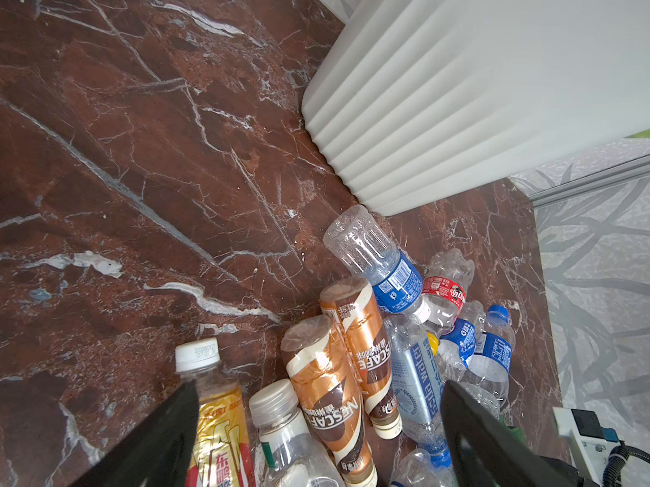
The bin located at (x=479, y=106) and the surface at (x=547, y=392) differ in depth, and the closer of them is the bin located at (x=479, y=106).
The distance separating the surface at (x=200, y=281) and the bin located at (x=479, y=106) is roughly 275 millimeters.
Taking the surface at (x=45, y=265) as the reference, the surface at (x=572, y=273) is farther away by 551 millimeters.
Relative to the camera, the surface at (x=319, y=51) sits at a depth of 416 millimeters.
In this image, the depth of the surface at (x=530, y=213) is roughly 789 millimeters.
The surface at (x=116, y=32) appears at a camera distance of 254 millimeters.
The Euclidean distance from the surface at (x=530, y=213) to the surface at (x=116, y=32) measures 952 millimeters.
The surface at (x=547, y=392) lies at a distance from the surface at (x=319, y=51) of about 776 millimeters.
